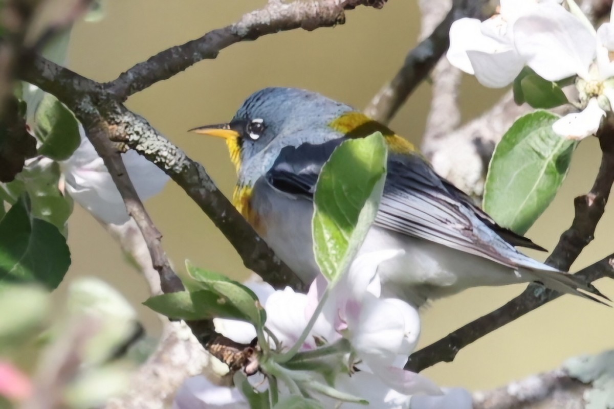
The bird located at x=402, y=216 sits 0.247 metres from the camera.
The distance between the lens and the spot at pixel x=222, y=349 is 0.154 metres.
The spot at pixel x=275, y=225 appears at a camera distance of 0.254 metres.
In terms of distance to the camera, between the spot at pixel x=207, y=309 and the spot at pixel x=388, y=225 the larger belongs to the spot at pixel x=388, y=225.
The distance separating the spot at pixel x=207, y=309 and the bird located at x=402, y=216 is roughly 0.102 metres.
